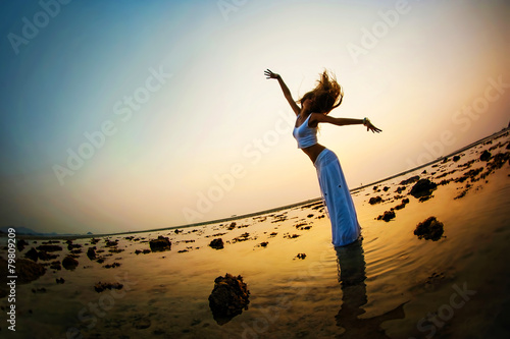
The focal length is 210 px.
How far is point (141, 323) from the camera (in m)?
3.28
